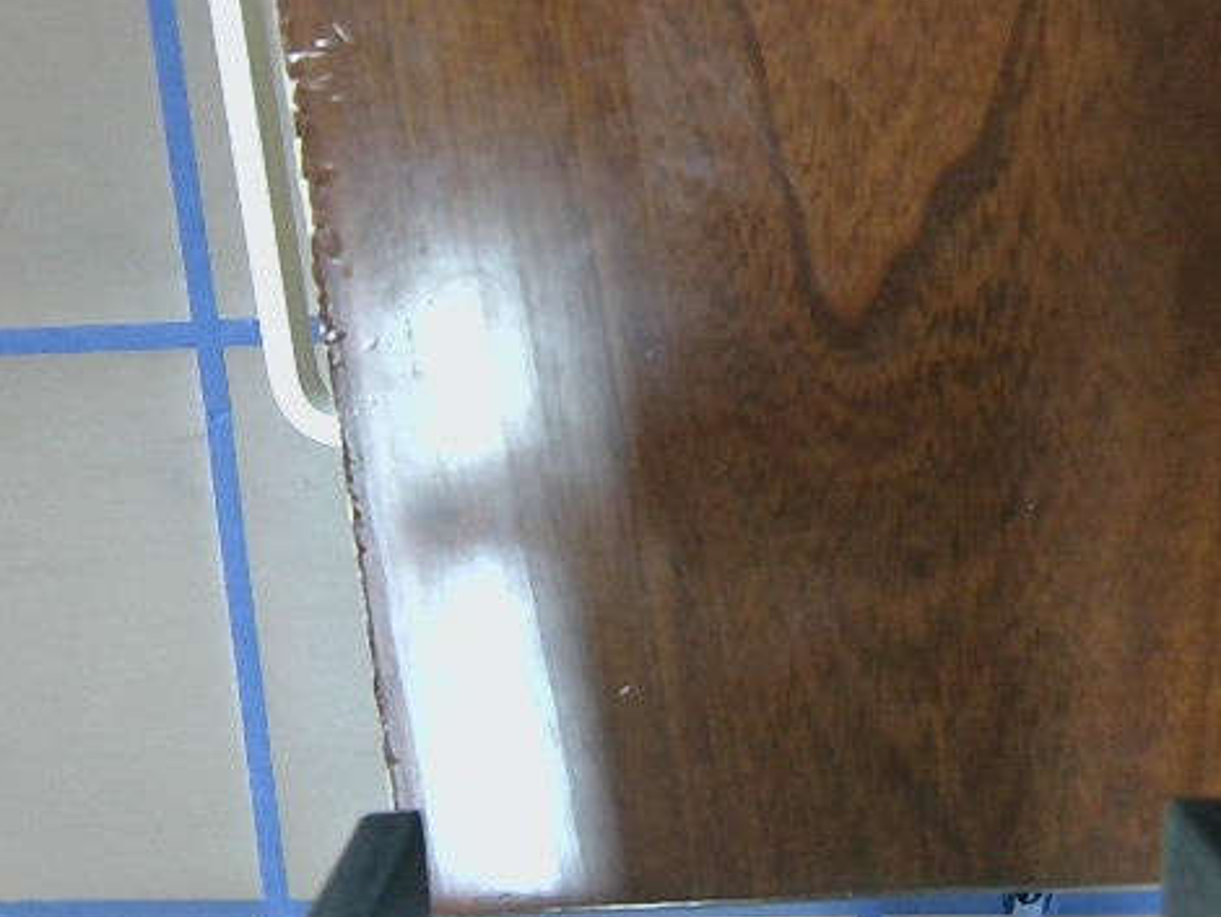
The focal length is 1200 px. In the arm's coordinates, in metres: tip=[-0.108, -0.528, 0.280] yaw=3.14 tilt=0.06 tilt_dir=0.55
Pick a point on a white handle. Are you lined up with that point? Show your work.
White handle: pixel (248, 87)
Going straight down, the gripper lands at: (778, 633)
Gap right in the image: about -0.119 m
Gap up in the image: about 0.114 m
Image right, in the arm's axes = (cos(yaw), sin(yaw)) = (cos(3.14), sin(3.14)) = (-1.000, 0.002)
Image up, in the arm's axes = (-sin(yaw), cos(yaw)) = (-0.002, -1.000)
Move = gap right * image right + gap up * image up = -0.119 * (-1.000, 0.002) + 0.114 * (-0.002, -1.000) = (0.119, -0.114) m
Target = tip + move = (-0.108, -0.528) + (0.119, -0.114) = (0.011, -0.642) m
Distance to move = sqrt(0.119^2 + (-0.114)^2) = 0.165 m
Lined up (within 0.02 m)? 0.165 >= 0.02, so no
